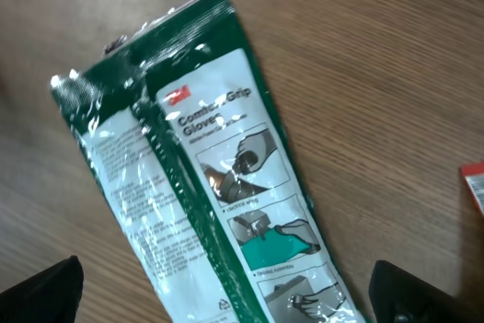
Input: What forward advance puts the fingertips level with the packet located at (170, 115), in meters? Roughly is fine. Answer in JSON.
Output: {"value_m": 0.11}
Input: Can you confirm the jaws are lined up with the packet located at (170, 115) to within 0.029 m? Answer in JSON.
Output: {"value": false}
